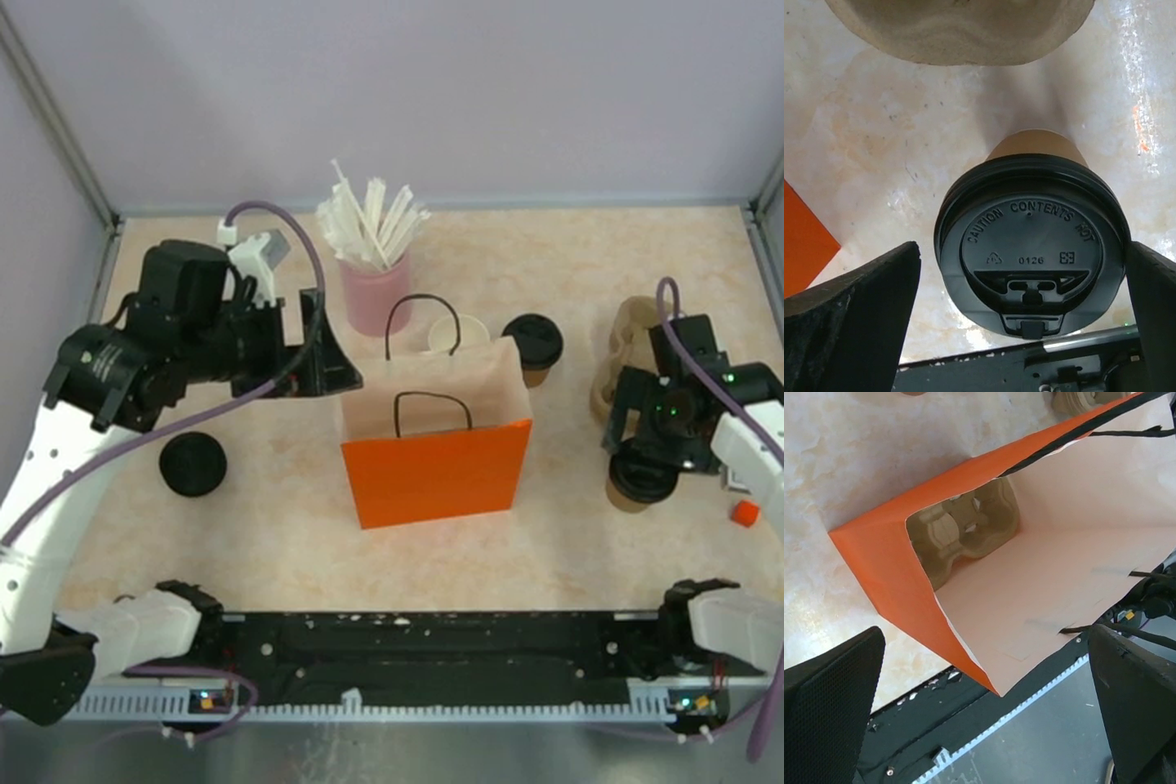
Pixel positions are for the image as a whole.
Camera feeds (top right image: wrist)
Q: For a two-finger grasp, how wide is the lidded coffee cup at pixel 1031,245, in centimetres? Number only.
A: 8
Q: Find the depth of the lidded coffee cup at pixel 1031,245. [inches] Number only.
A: 6
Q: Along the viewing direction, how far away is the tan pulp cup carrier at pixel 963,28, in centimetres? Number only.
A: 13
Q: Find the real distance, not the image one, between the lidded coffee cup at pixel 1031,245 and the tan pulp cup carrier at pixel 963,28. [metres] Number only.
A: 0.09
